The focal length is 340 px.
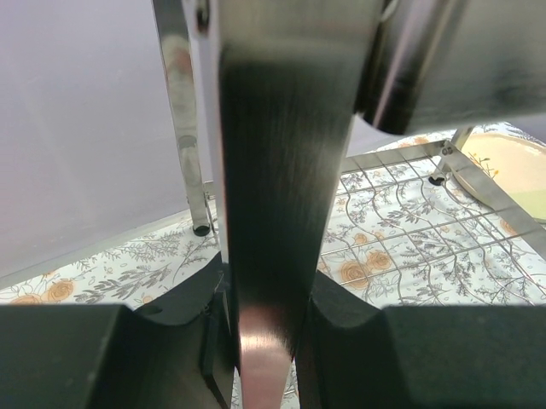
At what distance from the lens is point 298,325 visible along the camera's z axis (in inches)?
3.49

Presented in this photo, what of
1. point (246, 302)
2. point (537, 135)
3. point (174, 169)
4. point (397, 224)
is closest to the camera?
point (246, 302)

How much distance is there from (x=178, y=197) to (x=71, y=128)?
0.535ft

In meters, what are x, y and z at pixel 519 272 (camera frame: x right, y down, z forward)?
(0.328, 0.084, 0.428)

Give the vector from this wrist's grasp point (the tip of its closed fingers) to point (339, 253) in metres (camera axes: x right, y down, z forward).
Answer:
(0.097, 0.042, 0.288)

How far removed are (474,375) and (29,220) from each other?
0.458 m

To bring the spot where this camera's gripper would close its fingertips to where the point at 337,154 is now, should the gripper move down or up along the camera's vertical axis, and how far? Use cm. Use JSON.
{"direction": "up", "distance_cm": 2.7}

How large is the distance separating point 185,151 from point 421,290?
32.0 cm

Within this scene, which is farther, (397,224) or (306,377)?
(397,224)

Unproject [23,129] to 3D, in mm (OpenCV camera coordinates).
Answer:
(-237, -76, 322)

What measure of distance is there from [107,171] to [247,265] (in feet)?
1.238

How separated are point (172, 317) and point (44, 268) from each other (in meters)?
0.427

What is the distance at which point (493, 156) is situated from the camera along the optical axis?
0.575 metres

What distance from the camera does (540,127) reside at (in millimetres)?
653

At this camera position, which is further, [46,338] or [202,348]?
[202,348]

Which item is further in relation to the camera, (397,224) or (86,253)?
(397,224)

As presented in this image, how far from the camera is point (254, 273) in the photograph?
0.237 ft

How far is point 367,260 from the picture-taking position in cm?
43.2

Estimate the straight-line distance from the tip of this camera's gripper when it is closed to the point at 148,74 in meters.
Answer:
0.281

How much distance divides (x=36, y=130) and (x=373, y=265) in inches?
16.02

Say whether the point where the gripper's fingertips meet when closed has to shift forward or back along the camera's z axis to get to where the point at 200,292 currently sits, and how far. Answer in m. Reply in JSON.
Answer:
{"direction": "back", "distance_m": 0.063}

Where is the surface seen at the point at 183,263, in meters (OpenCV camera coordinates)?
(-0.103, 0.070, 0.419)

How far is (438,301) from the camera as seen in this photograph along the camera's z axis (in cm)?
39.7

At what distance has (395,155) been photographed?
1.711ft

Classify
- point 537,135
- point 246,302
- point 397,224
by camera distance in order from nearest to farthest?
1. point 246,302
2. point 397,224
3. point 537,135

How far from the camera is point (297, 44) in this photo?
0.042 meters

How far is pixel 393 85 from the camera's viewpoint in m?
0.045
